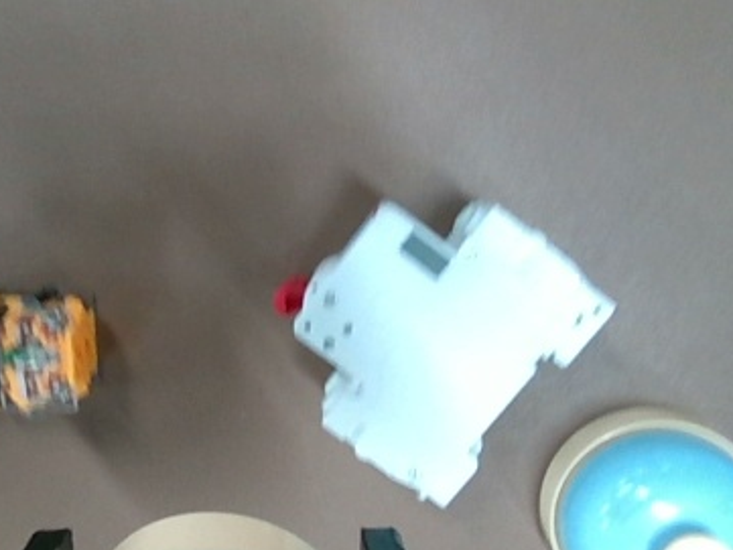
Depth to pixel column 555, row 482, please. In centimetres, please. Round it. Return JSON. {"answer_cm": 25}
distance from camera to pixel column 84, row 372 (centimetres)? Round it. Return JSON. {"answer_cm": 24}
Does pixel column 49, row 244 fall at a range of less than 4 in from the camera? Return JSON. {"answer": false}
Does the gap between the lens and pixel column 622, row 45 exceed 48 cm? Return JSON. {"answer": false}
